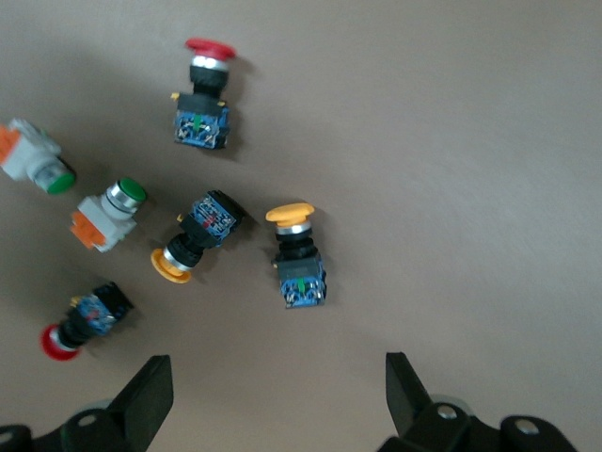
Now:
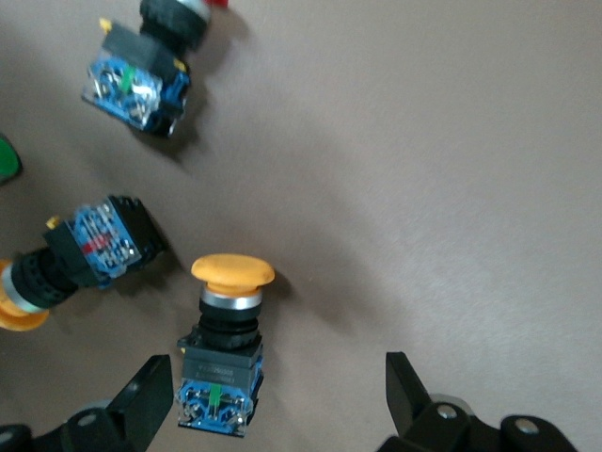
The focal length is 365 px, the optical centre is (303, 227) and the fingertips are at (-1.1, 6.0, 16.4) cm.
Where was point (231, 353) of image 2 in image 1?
[303, 258]
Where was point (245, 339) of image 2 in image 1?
[308, 249]
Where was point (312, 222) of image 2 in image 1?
[328, 173]
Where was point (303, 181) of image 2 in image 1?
[314, 149]
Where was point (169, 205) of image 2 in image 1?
[239, 188]
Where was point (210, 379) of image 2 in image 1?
[295, 276]
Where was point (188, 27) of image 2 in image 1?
[220, 80]
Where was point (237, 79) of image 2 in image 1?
[255, 99]
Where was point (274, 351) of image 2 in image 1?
[327, 256]
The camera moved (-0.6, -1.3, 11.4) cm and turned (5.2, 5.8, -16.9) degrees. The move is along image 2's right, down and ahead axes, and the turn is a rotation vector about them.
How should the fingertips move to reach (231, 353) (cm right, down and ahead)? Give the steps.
Same point in image 1: (303, 258)
Lens distortion: small
Corrected for the turn = (303, 258) rotated by (-5.2, -5.8, 16.9) degrees = (252, 285)
Shift in y = 285 - 353 = -68 px
Pixels from centre = 285 - 227 = 58 px
Depth = (focal length * move down - pixels from centre * move ahead) / shift = (365 * (-1.3) - 58 * 11.4) / (-68) = (-474.5 - 661.2) / (-68) = -1135.7 / (-68) = 16.7 cm
Right of the camera = (x - centre x) * depth / focal length = (231 - 303) * 16.7 / 365 = -3.3 cm
Down from the camera = (y - centre y) * depth / focal length = (353 - 227) * 16.7 / 365 = 5.8 cm
From the fingertips = (right, down, depth) - fingertips = (-3.3, 5.8, 16.7) - (-1.1, 6.0, 16.4) = (-2.2, -0.2, 0.3) cm
Between the fingers? maybe
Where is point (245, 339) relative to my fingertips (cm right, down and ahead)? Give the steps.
Same point in image 1: (308, 249)
Lens distortion: small
Corrected for the turn = (308, 249) rotated by (-5.2, -5.8, 16.9) degrees = (260, 277)
Shift in y = 277 - 339 = -62 px
Pixels from centre = 277 - 227 = 50 px
Depth = (focal length * move down - pixels from centre * move ahead) / shift = (365 * (-1.3) - 50 * 11.4) / (-62) = (-474.5 - 570) / (-62) = -1044.5 / (-62) = 16.8 cm
Right of the camera = (x - centre x) * depth / focal length = (245 - 303) * 16.8 / 365 = -2.7 cm
Down from the camera = (y - centre y) * depth / focal length = (339 - 227) * 16.8 / 365 = 5.2 cm
From the fingertips = (right, down, depth) - fingertips = (-2.7, 5.2, 16.8) - (-1.1, 6.0, 16.4) = (-1.6, -0.8, 0.4) cm
Between the fingers? maybe
